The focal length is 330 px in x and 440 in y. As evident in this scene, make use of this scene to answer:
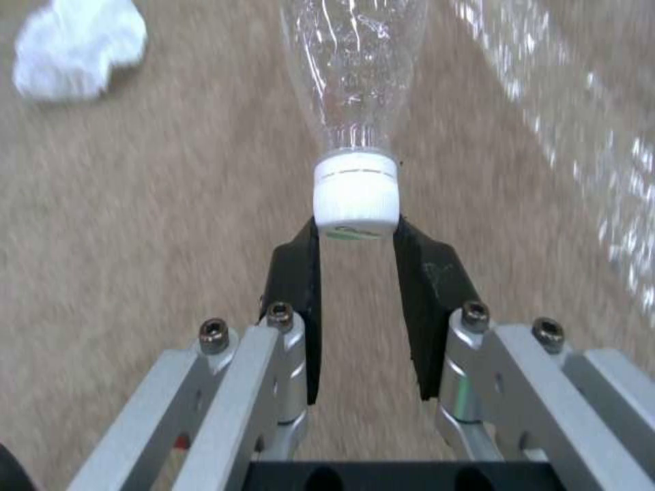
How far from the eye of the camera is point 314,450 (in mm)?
186

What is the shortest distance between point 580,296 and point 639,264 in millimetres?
32

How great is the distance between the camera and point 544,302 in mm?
179

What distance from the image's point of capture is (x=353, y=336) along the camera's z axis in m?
0.198

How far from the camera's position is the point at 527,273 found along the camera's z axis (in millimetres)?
185

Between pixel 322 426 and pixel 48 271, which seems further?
pixel 48 271

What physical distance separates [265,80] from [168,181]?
99mm

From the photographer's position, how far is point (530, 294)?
181mm

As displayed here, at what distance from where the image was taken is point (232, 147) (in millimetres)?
257

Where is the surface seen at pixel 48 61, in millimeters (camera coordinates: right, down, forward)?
(-253, -125, 292)

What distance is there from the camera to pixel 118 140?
285 millimetres

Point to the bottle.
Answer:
(355, 75)

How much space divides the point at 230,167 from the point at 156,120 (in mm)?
88

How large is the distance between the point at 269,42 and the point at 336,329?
0.623 ft

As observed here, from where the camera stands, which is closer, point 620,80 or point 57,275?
point 620,80

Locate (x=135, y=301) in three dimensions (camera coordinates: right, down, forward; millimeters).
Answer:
(-143, 30, 240)

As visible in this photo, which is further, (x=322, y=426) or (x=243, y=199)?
(x=243, y=199)

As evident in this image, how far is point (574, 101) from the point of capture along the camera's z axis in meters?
0.203
